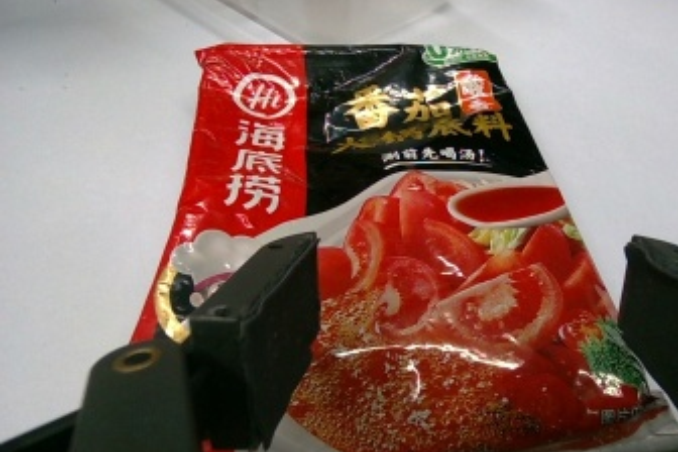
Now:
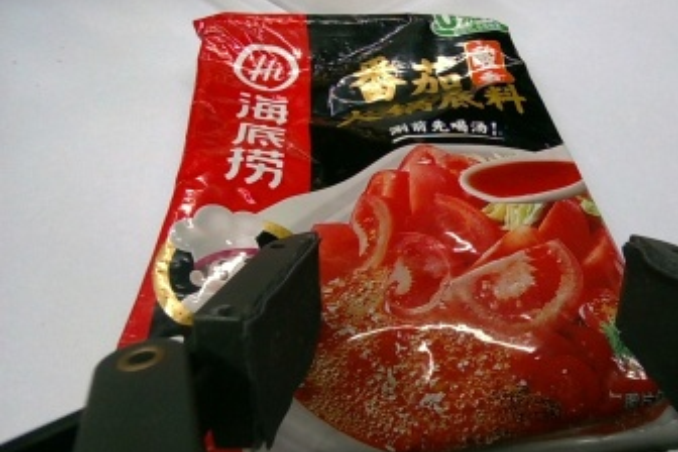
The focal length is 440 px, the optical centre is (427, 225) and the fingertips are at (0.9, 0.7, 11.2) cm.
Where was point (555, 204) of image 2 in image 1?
[539, 229]
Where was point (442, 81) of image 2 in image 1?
[433, 109]
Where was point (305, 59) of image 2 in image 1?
[302, 87]
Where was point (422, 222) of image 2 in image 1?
[412, 247]
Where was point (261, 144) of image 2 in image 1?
[259, 170]
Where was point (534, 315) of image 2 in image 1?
[516, 335]
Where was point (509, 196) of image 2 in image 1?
[495, 221]
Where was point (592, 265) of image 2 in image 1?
[572, 287]
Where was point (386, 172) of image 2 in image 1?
[378, 198]
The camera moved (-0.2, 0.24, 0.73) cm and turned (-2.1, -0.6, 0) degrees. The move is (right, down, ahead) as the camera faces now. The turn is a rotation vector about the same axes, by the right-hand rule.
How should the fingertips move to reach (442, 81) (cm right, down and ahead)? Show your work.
Match in image 1: (433, 109)
Lens distortion: small
With the camera's turn undone = (433, 109) rotated by (2.1, 0.6, 0) degrees = (438, 92)
Disparity in y = 92 − 81 = 11 px
Pixels from centre = 92 − 225 = -133 px
Depth = (focal length × move down − pixels from centre × move ahead) / disparity = (440 × 0.24 − (-133) × 0.73) / 11 = (105.6 − (-97.09)) / 11 = 202.69 / 11 = 18.4 cm
Right of the camera = (x − centre x) × depth / focal length = (442 − 427) × 18.4 / 440 = 0.6 cm
Down from the camera = (y − centre y) × depth / focal length = (81 − 225) × 18.4 / 440 = -6.0 cm
From the fingertips = (right, down, depth) − fingertips = (0.6, -6.0, 18.4) − (0.9, 0.7, 11.2) = (-0.3, -6.7, 7.2) cm
Would closing now pinch that exact spot? no
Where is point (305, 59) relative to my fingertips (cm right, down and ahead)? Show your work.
Match in image 1: (302, 87)
Lens distortion: small
With the camera's turn undone = (302, 87) rotated by (2.1, 0.6, 0) degrees = (305, 70)
Disparity in y = 70 − 59 = 11 px
Pixels from centre = 70 − 225 = -155 px
Depth = (focal length × move down − pixels from centre × move ahead) / disparity = (440 × 0.24 − (-155) × 0.73) / 11 = (105.6 − (-113.15)) / 11 = 218.75 / 11 = 19.9 cm
Right of the camera = (x − centre x) × depth / focal length = (305 − 427) × 19.9 / 440 = -5.5 cm
Down from the camera = (y − centre y) × depth / focal length = (59 − 225) × 19.9 / 440 = -7.5 cm
From the fingertips = (right, down, depth) − fingertips = (-5.5, -7.5, 19.9) − (0.9, 0.7, 11.2) = (-6.4, -8.2, 8.7) cm
Would closing now pinch that exact spot? no
